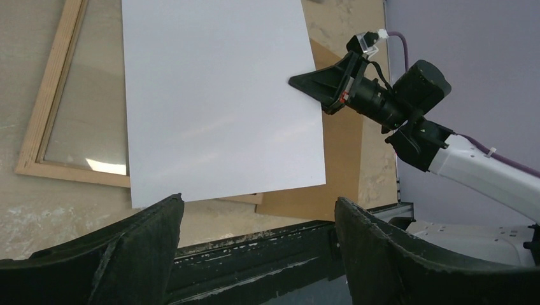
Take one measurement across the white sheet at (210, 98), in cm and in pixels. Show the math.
True size ≈ 26.7 cm
Edges: (126, 104), (302, 93)
Size in the image = √((302 − 126)² + (104 − 93)²) = 176 px
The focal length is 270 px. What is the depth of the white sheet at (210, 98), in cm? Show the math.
Depth = focal length × true size / size in the image = 270 × 26.7 / 176 = 41.0 cm
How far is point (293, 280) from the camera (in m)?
0.546
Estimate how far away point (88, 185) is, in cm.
35.1
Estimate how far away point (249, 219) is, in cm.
49.6
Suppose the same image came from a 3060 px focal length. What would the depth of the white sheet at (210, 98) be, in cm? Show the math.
Depth = focal length × true size / size in the image = 3060 × 26.7 / 176 = 464.2 cm
